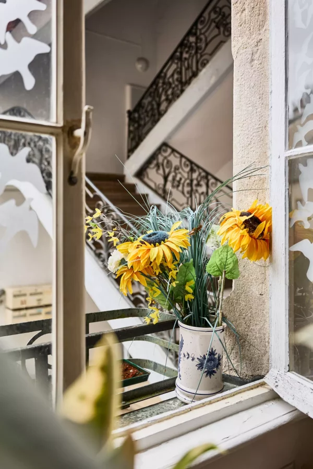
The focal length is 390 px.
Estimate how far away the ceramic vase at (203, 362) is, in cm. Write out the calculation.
Edge pixels: (202, 327), (198, 400)
True span ≈ 19.8 cm
Span in the image = √((202 − 198)² + (400 − 327)²) = 73 px
Depth = focal length × true span / span in the image = 390 × 19.8 / 73 = 105.8 cm
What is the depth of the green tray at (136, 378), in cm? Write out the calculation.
Edge pixels: (122, 379), (147, 379)
True span ≈ 7.3 cm
Span in the image = 147 − 122 = 25 px
Depth = focal length × true span / span in the image = 390 × 7.3 / 25 = 113.9 cm
